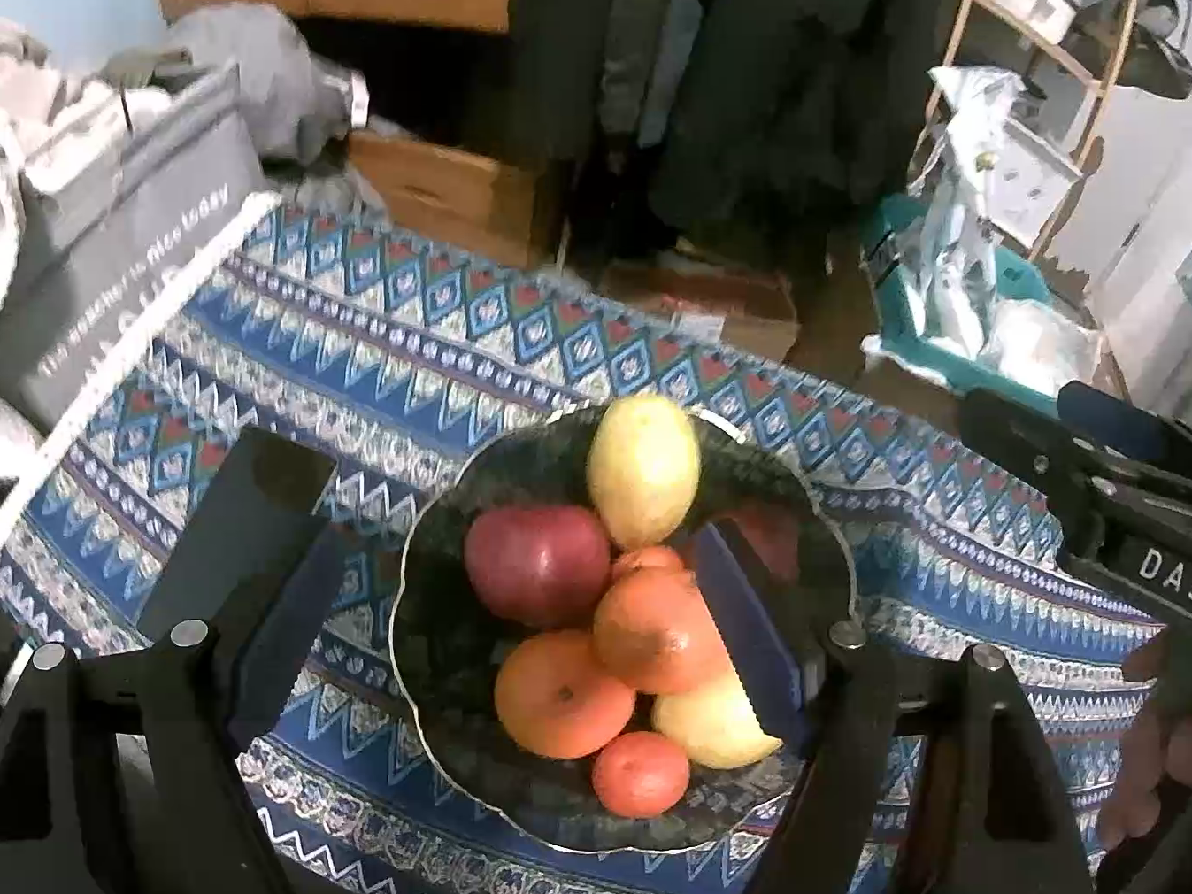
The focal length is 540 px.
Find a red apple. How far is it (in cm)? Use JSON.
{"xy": [539, 564], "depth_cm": 23.6}
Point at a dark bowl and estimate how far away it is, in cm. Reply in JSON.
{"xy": [408, 577], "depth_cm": 25.2}
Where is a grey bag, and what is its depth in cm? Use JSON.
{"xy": [123, 241], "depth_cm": 33.5}
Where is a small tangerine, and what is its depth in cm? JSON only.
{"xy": [641, 772], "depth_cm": 18.6}
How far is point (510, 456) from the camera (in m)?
0.305
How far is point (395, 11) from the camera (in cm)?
59.4
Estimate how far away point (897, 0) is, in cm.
34.1
